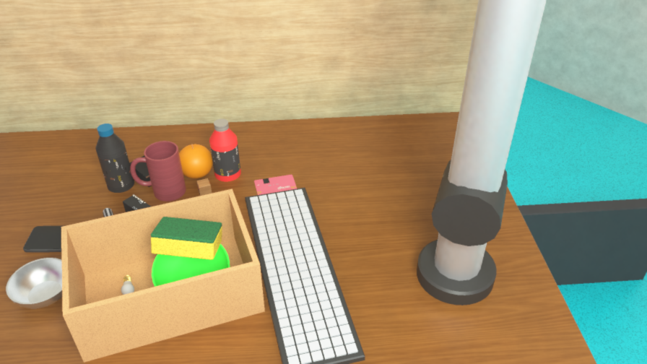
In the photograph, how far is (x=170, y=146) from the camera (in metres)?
1.232

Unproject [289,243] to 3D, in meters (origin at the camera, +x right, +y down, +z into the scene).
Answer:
(-0.064, 0.119, 1.128)

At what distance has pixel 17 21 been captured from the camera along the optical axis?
137.5 centimetres

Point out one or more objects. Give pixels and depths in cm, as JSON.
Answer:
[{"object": "sponge", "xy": [186, 237], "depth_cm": 97.6}, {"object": "bowl", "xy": [36, 284], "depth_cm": 106.3}, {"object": "block", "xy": [203, 187], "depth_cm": 124.7}, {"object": "bottle", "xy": [224, 152], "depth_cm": 124.7}]

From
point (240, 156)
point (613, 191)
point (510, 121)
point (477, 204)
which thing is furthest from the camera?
point (613, 191)

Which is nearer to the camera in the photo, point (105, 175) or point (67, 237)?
point (67, 237)

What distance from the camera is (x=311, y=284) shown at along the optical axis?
104.6cm

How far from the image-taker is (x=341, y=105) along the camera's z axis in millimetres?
1592

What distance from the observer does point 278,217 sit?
1.183 metres

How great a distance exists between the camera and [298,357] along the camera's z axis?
933 mm

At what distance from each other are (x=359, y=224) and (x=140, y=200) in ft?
1.415

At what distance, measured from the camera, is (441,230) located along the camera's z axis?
94.6cm

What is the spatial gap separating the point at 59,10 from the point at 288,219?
0.746 m

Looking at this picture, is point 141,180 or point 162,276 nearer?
point 162,276

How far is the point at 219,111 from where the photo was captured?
157.3cm

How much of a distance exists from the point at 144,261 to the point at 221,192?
0.659ft

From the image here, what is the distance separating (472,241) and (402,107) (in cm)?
73.5

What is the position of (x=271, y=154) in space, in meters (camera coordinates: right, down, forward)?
(-0.122, -0.063, 1.373)
